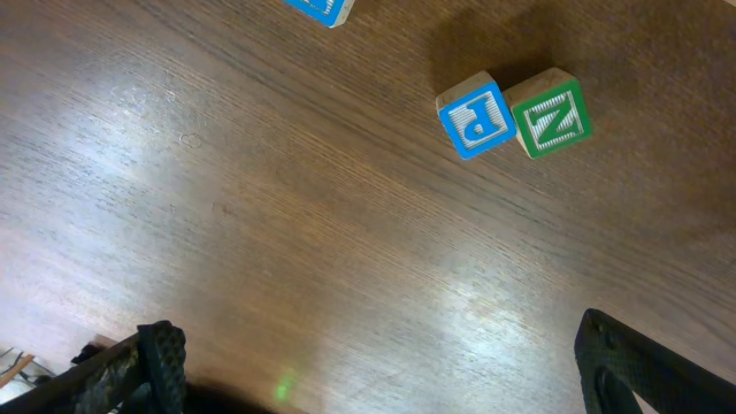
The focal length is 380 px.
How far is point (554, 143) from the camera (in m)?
0.181
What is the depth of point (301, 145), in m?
0.232
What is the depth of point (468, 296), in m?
0.275
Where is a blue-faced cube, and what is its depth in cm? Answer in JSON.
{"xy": [474, 113], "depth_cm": 17.9}
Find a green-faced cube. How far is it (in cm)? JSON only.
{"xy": [545, 101], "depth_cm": 17.2}
